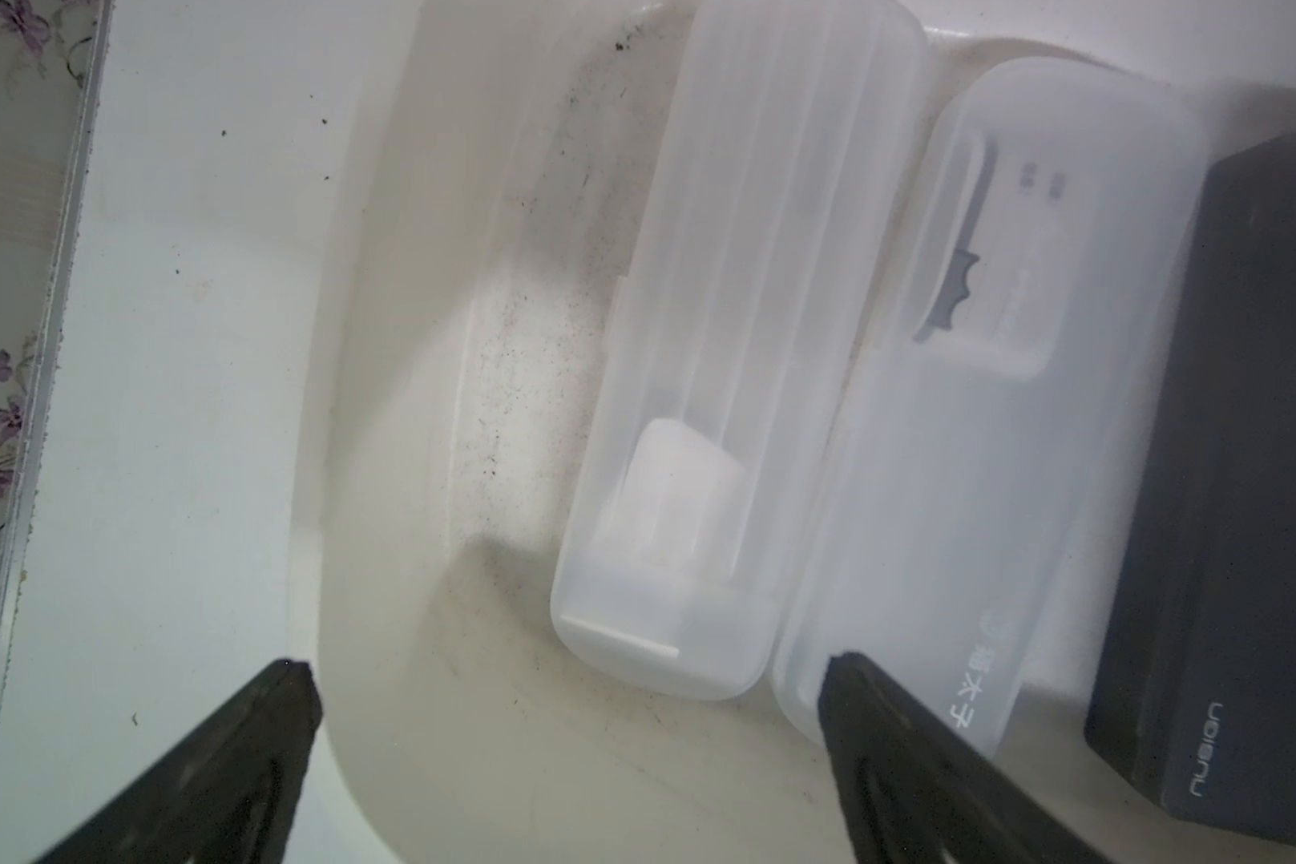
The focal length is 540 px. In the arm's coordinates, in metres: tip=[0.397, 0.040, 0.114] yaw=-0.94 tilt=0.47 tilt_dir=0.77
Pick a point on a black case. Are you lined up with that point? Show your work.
Black case: pixel (1191, 685)
Going straight down, the gripper lands at: (594, 520)
Error right in the image: about 0.185 m
Error up in the image: about -0.041 m
Image right, in the arm's axes = (cos(yaw), sin(yaw)) = (cos(-0.94), sin(-0.94)) = (0.590, -0.808)
Image up, in the arm's axes = (-sin(yaw), cos(yaw)) = (0.808, 0.590)
Move = error right * image right + error up * image up = 0.185 * (0.590, -0.808) + (-0.041) * (0.808, 0.590) = (0.076, -0.174) m
Target = tip + move = (0.397, 0.040) + (0.076, -0.174) = (0.473, -0.134) m
Length of the move = sqrt(0.076^2 + (-0.174)^2) = 0.190 m
Lined up (within 0.02 m)? 0.190 >= 0.02, so no
